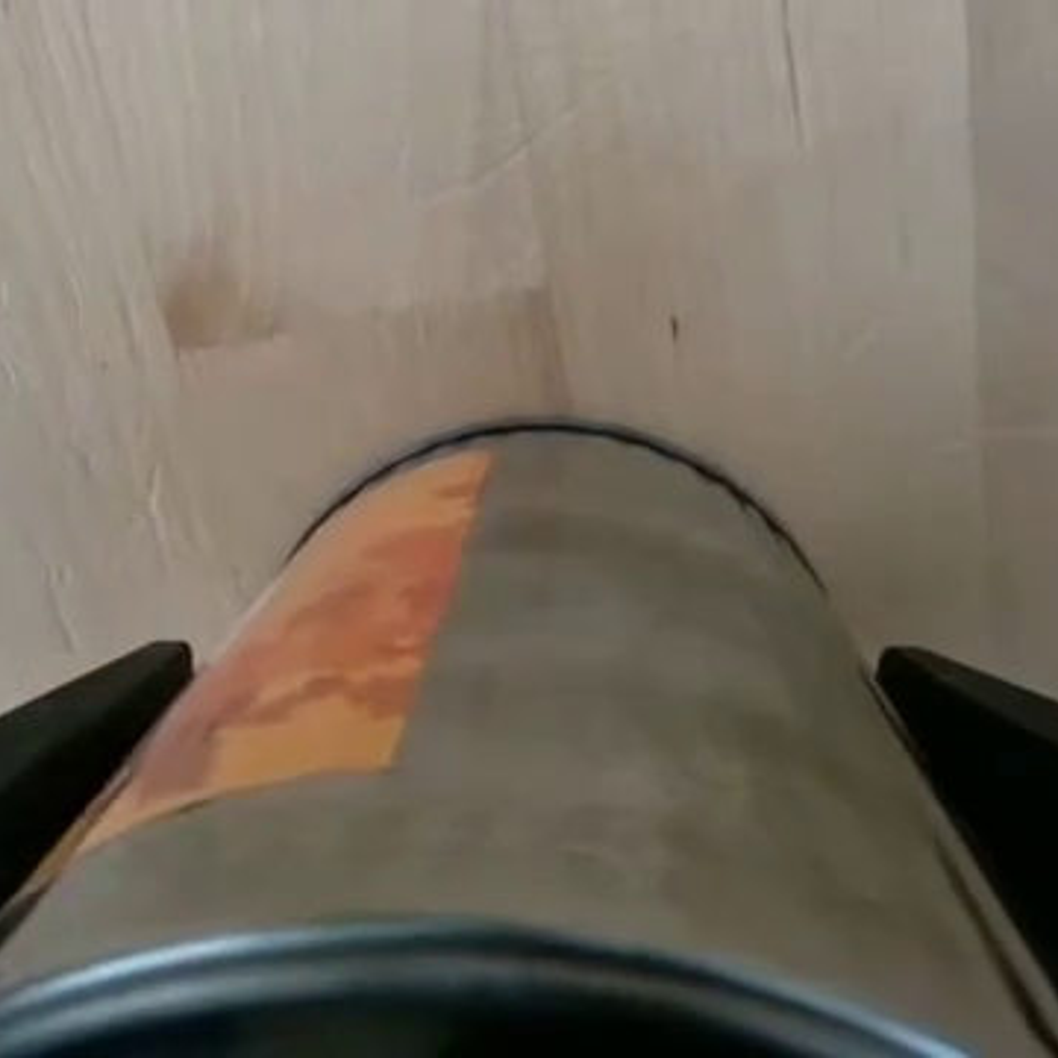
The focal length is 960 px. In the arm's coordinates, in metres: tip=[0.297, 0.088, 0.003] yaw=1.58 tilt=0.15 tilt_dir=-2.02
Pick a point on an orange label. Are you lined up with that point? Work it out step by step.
Orange label: pixel (327, 648)
Going straight down, the gripper lands at: (555, 623)
Gap right in the picture ≈ -0.017 m
Gap up in the picture ≈ 0.018 m (as if seen from straight overhead; perspective puts the point's pixel below the landing spot)
Picture right, in the arm's axes = (cos(yaw), sin(yaw)) = (cos(1.58), sin(1.58)) = (-0.009, 1.000)
Picture up, in the arm's axes = (-sin(yaw), cos(yaw)) = (-1.000, -0.009)
Move = gap right × picture right + gap up × picture up = -0.017 × (-0.009, 1.000) + 0.018 × (-1.000, -0.009) = (-0.018, -0.017) m
New position = tip + move = (0.297, 0.088) + (-0.018, -0.017) = (0.279, 0.071) m
Length of the move = √((-0.018)² + (-0.017)²) = 0.025 m
Lined up (within 0.02 m)? 0.025 ≥ 0.02, so no
